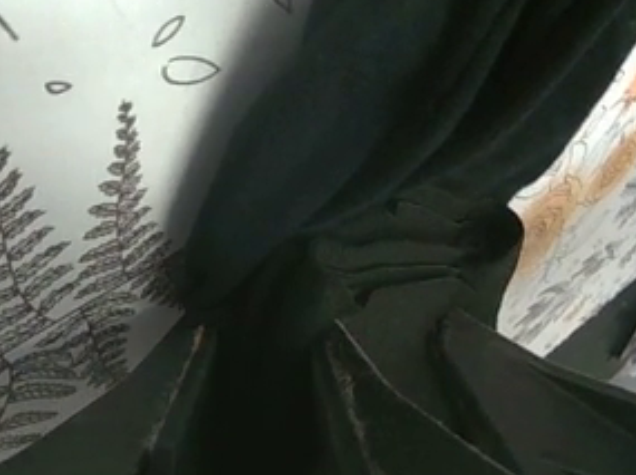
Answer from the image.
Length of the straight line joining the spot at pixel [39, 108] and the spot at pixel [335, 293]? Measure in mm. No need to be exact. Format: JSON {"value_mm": 62}
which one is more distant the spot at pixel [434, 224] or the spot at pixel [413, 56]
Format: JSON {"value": "spot at pixel [434, 224]"}
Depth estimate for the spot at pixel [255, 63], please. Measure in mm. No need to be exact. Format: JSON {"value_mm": 123}
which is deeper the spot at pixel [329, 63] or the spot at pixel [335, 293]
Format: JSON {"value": "spot at pixel [335, 293]"}
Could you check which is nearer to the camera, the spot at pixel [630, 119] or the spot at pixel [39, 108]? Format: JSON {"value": "spot at pixel [39, 108]"}
